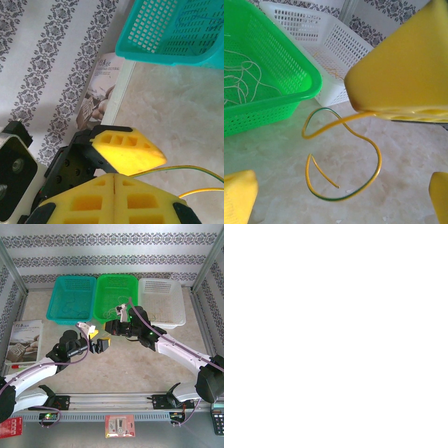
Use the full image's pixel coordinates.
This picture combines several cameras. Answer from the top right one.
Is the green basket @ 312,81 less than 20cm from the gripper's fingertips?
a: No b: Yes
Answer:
a
